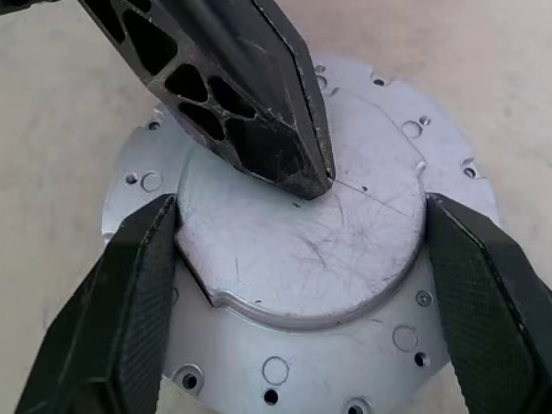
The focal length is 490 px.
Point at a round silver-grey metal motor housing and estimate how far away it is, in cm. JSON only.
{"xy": [306, 329], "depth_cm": 9.1}
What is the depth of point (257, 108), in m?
0.09
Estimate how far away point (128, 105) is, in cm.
16.2
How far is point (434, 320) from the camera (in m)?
0.09
